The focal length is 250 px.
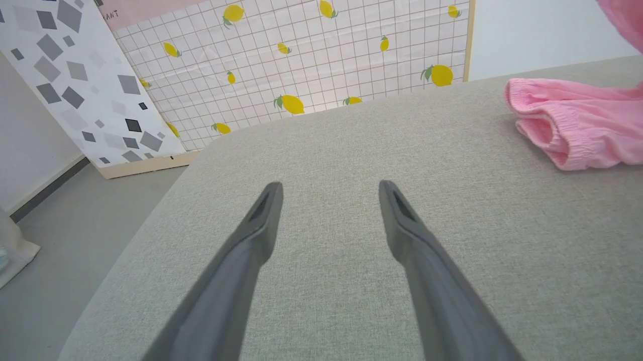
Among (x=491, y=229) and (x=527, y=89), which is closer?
(x=491, y=229)

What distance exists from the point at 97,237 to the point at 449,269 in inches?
53.25

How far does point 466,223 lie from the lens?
0.726ft

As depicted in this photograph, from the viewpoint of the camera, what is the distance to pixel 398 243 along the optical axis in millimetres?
93

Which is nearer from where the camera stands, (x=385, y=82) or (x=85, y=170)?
(x=385, y=82)

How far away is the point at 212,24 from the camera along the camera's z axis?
848 millimetres

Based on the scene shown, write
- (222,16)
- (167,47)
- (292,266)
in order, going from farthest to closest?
(167,47) → (222,16) → (292,266)

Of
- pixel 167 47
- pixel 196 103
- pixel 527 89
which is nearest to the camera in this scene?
pixel 527 89

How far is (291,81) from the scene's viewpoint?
96.4cm

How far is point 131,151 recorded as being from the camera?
47.48 inches

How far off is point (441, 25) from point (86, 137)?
1.63 metres

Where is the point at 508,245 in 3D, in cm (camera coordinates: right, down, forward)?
(15.6, 6.2, 19.9)

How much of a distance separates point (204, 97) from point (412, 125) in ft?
3.05

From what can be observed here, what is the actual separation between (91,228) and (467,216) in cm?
143.2

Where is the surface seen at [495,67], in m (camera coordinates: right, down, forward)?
(0.773, -0.458, 1.063)

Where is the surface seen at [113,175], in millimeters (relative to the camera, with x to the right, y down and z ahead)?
(-1143, 24, 1323)

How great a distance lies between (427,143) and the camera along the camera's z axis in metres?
0.32

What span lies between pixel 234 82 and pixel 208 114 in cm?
20.0

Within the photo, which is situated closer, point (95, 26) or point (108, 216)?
point (95, 26)

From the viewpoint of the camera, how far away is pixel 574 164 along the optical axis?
0.738 ft

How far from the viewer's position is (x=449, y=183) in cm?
25.9

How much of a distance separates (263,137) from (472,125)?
0.34m

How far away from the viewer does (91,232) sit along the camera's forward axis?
1.02 meters
